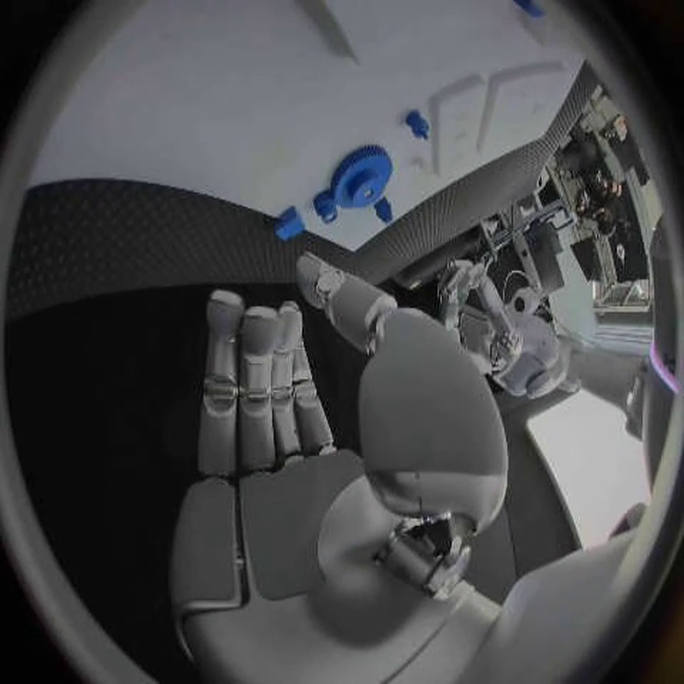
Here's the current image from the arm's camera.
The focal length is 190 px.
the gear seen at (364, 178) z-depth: 14 centimetres.
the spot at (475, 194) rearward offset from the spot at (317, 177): 15 centimetres.
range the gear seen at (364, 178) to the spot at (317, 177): 4 centimetres.
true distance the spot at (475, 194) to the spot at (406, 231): 17 centimetres.
